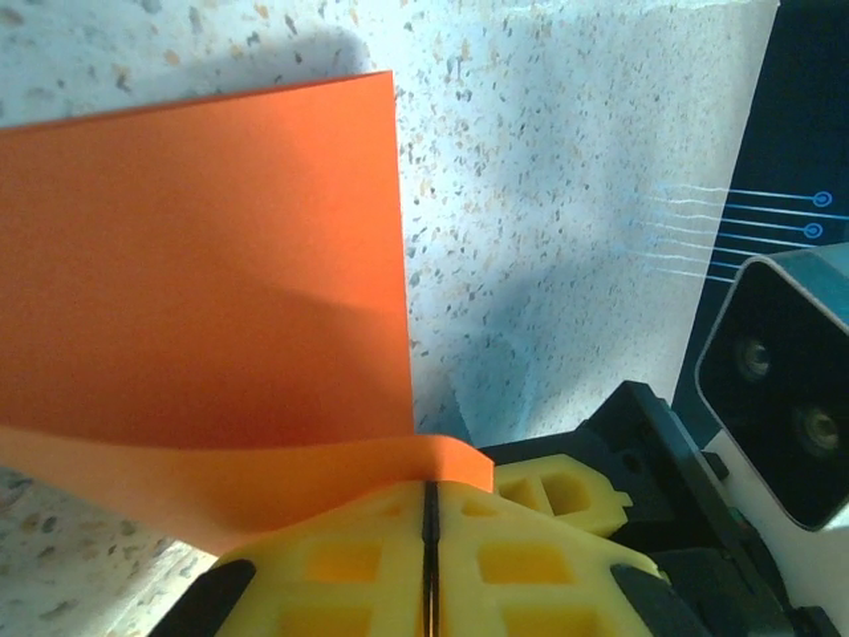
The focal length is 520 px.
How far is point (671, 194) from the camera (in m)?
0.33
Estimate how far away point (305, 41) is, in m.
0.08
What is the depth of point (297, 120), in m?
0.08
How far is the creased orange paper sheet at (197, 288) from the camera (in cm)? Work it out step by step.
Physical size ≈ 6.7 cm
Opposite edges: (186, 103), (213, 546)
Apparent size = √((213 − 186)² + (546 − 103)²) = 444 px
Depth = focal length × physical size ÷ apparent size = 520 × 6.7 ÷ 444 = 7.8 cm
